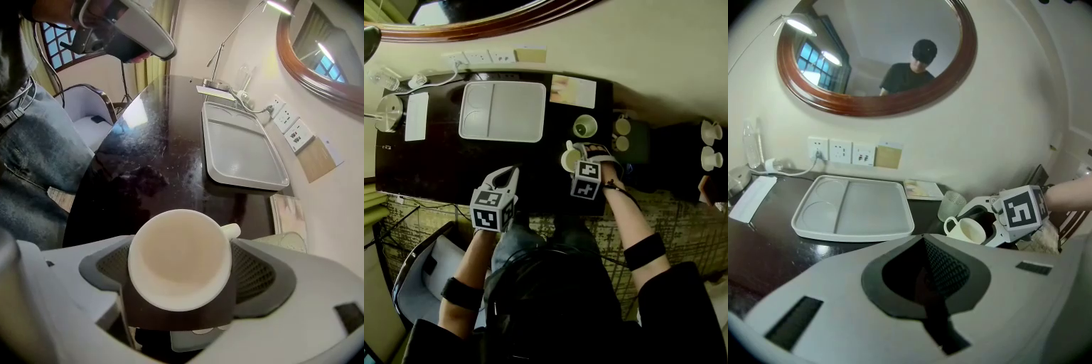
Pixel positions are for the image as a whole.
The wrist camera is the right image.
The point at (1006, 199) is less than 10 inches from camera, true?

yes

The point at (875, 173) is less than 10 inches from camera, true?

no

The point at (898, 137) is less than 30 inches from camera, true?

yes

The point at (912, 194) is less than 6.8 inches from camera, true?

no

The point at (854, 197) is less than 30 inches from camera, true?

yes

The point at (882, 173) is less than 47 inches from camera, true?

yes

